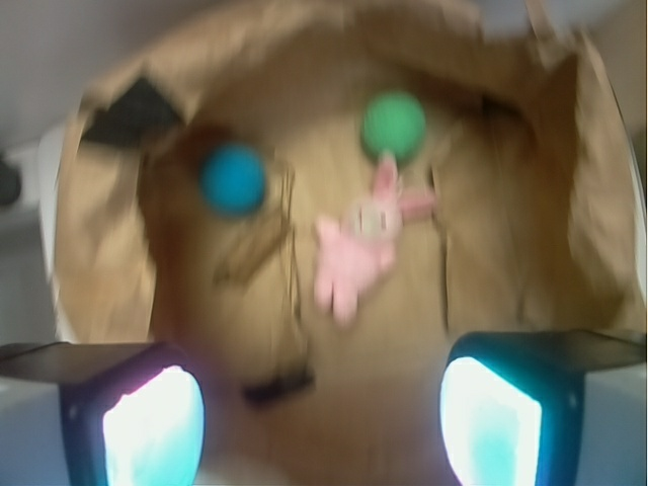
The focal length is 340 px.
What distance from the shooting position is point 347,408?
0.225m

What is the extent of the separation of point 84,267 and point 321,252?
0.410ft

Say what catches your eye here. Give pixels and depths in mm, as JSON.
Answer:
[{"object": "pink bunny", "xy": [359, 243], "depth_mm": 198}, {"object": "blue ball", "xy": [232, 179], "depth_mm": 188}, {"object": "green ball", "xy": [394, 124], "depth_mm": 195}, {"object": "brown paper-lined bin", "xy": [101, 253], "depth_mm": 123}]

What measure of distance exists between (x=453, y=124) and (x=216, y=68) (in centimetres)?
16.7

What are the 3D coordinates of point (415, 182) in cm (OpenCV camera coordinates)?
(7.4, -4.5, 22.7)

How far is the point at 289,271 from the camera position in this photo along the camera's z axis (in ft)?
0.724

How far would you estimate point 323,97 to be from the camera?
0.713 feet

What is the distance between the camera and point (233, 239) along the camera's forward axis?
22.3cm

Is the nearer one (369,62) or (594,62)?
(594,62)

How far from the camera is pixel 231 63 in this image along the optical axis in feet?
0.428

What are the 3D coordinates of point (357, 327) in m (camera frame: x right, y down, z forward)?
(0.034, 0.054, 0.226)

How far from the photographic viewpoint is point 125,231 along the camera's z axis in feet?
0.416

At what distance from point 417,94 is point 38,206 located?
0.287m

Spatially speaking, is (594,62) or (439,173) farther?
(439,173)

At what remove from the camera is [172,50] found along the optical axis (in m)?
0.123

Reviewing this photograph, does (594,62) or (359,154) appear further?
(359,154)

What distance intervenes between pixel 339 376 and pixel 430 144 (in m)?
0.170

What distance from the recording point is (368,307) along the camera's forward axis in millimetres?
227
